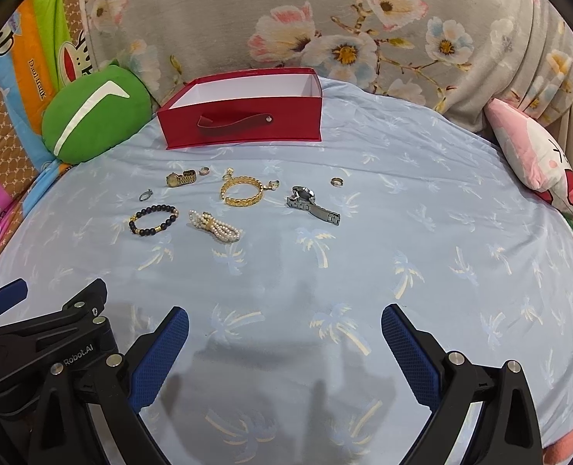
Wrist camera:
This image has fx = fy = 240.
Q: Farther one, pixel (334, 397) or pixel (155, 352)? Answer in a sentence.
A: When pixel (334, 397) and pixel (155, 352) are compared by camera distance, the farther is pixel (334, 397).
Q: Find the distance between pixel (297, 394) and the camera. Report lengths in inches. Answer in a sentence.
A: In camera coordinates, pixel (297, 394) has a depth of 5.7 inches.
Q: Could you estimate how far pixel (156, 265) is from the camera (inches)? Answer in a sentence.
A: The camera is separated from pixel (156, 265) by 9.1 inches.
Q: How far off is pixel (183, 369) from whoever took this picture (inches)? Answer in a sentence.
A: From the viewpoint of this photo, pixel (183, 369) is 6.2 inches away.
